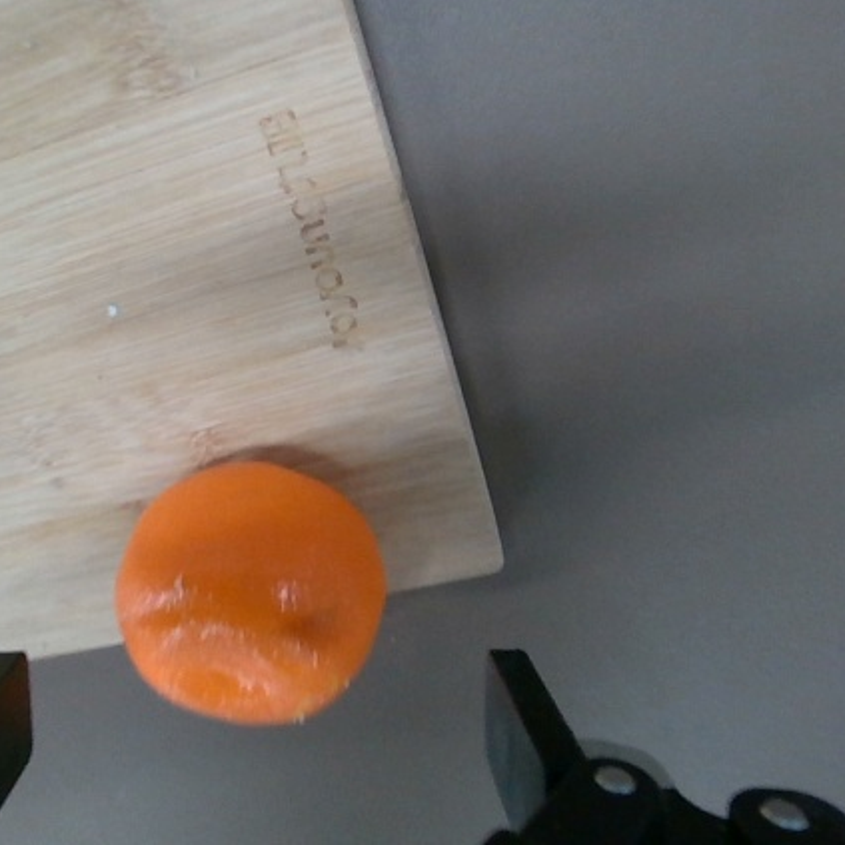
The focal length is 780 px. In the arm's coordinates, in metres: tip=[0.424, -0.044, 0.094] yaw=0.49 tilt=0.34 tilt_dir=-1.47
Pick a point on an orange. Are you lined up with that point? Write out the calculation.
Orange: at (250, 584)
Where the gripper would land: (286, 560)
Gap right in the picture ≈ -0.009 m
Gap up in the picture ≈ -0.003 m
Picture right, in the arm's axes = (cos(yaw), sin(yaw)) = (cos(0.49), sin(0.49)) = (0.882, 0.471)
Picture up, in the arm's axes = (-sin(yaw), cos(yaw)) = (-0.471, 0.882)
Move = gap right × picture right + gap up × picture up = -0.009 × (0.882, 0.471) + (-0.003) × (-0.471, 0.882) = (-0.007, -0.007) m
Target = tip + move = (0.424, -0.044) + (-0.007, -0.007) = (0.417, -0.051) m
Length of the move = √((-0.007)² + (-0.007)²) = 0.010 m
Lined up (within 0.02 m)? 0.010 < 0.02, so yes
